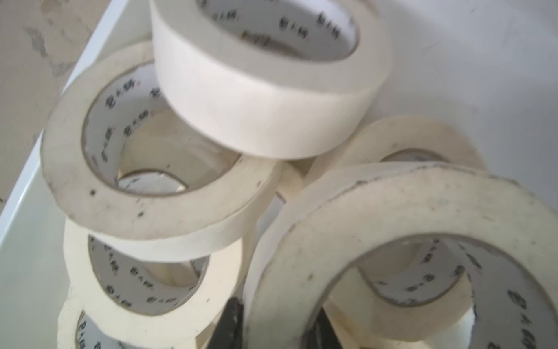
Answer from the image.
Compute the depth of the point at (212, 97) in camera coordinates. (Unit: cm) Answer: 10.6 centimetres.
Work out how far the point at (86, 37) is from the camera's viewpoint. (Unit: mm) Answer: 261 millimetres.
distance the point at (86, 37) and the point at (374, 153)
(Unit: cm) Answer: 29.0 centimetres.
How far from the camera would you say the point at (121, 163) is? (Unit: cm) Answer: 16.6 centimetres.
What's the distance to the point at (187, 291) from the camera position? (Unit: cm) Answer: 19.4 centimetres.
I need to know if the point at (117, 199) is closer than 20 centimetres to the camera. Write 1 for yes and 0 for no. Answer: 1
